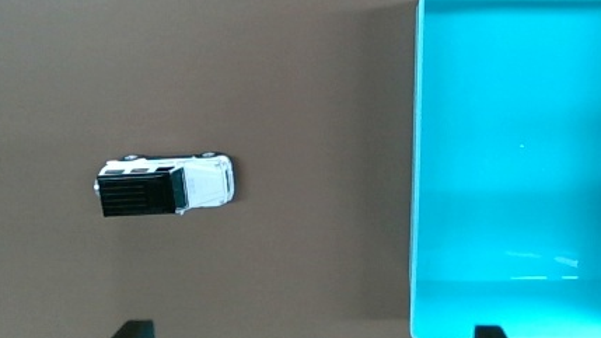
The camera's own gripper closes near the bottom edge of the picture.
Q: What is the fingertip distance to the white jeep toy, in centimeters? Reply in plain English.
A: The gap between the jaw tips and the white jeep toy is about 40.2 centimetres.
